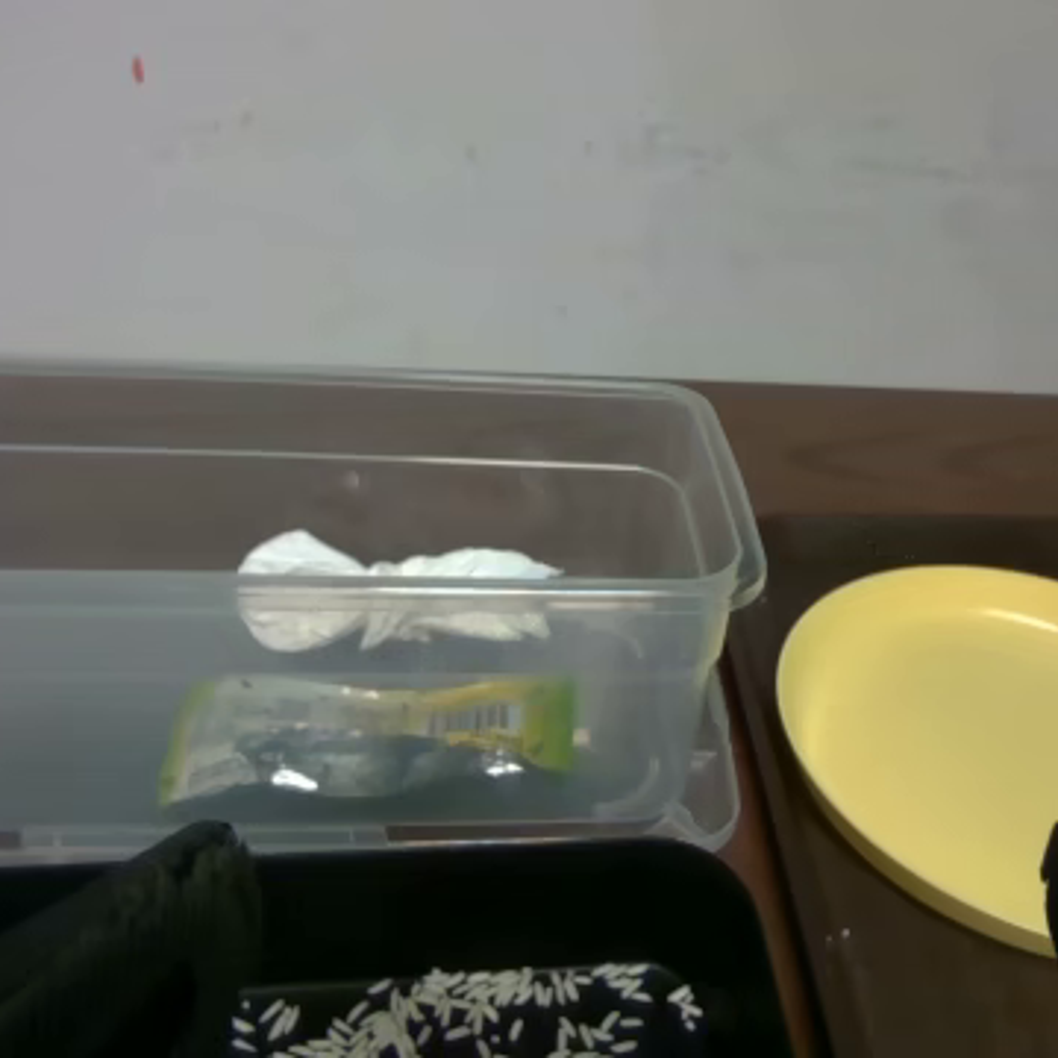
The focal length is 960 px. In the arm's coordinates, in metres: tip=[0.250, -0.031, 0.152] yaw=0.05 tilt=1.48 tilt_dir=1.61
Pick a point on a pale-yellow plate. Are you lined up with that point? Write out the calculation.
Pale-yellow plate: at (1000, 706)
Going straight down, the gripper lands: below the picture
Error right in the picture ≈ 0.151 m
Error up in the picture ≈ 0.209 m
Picture right, in the arm's axes = (cos(yaw), sin(yaw)) = (cos(0.05), sin(0.05)) = (0.999, 0.050)
Picture up, in the arm's axes = (-sin(yaw), cos(yaw)) = (-0.050, 0.999)
Move = error right × picture right + error up × picture up = 0.151 × (0.999, 0.050) + 0.209 × (-0.050, 0.999) = (0.140, 0.216) m
Goal = tip + move = (0.250, -0.031) + (0.140, 0.216) = (0.390, 0.185) m
Distance to move = √(0.140² + 0.216²) = 0.257 m
Lined up (within 0.02 m)? 0.257 ≥ 0.02, so no
